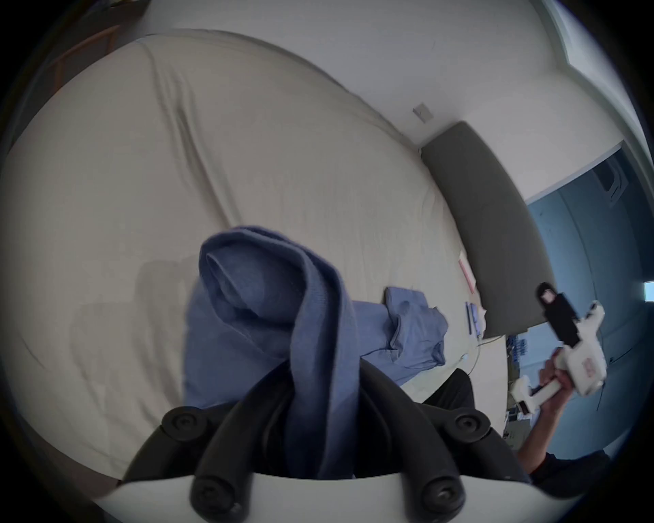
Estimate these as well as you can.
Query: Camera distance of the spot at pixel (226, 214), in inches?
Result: 8.6
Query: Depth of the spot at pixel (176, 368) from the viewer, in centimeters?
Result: 12.5
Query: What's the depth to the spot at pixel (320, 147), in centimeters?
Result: 40.3
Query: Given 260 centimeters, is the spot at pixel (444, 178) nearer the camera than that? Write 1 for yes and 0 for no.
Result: 1
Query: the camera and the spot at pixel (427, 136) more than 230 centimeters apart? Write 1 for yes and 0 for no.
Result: 0
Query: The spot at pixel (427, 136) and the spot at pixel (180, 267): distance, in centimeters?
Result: 179.4
